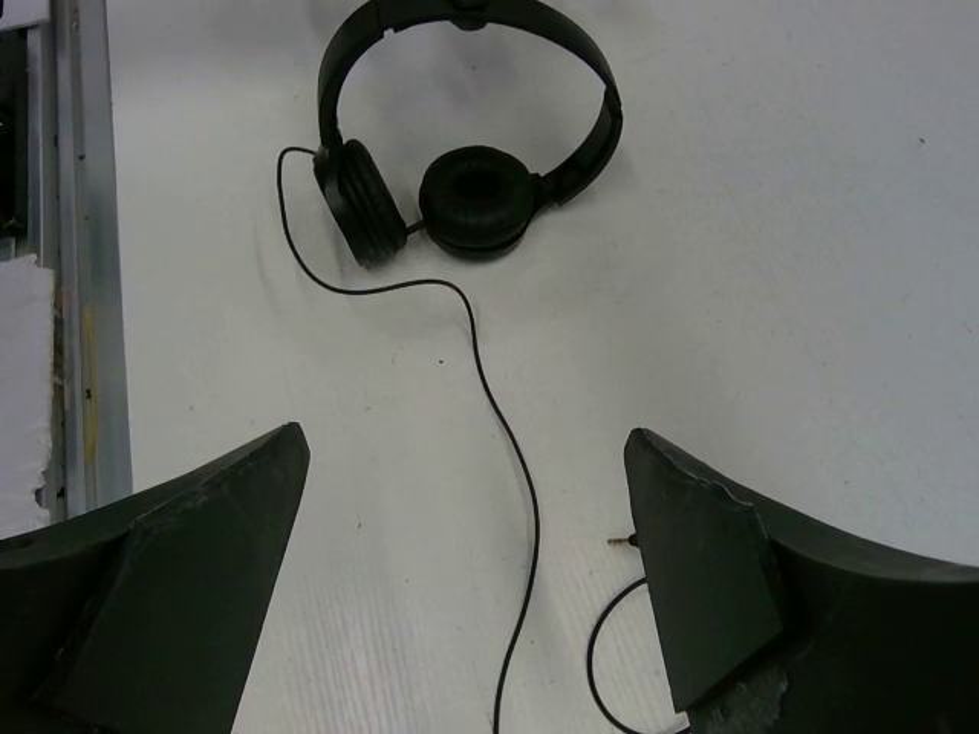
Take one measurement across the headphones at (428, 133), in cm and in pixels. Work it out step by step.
True size ~ 16.6 cm
Opposite edges: (320, 133), (620, 133)
Size in pixels = 620 - 320 = 300 px
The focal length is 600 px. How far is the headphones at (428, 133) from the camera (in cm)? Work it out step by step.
Depth = focal length * true size / size in pixels = 600 * 16.6 / 300 = 33.2 cm
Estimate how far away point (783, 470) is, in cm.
31.5
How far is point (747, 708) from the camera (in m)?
0.082
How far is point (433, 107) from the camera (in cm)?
42.5
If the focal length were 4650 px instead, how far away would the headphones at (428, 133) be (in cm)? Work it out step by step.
Depth = focal length * true size / size in pixels = 4650 * 16.6 / 300 = 257.3 cm
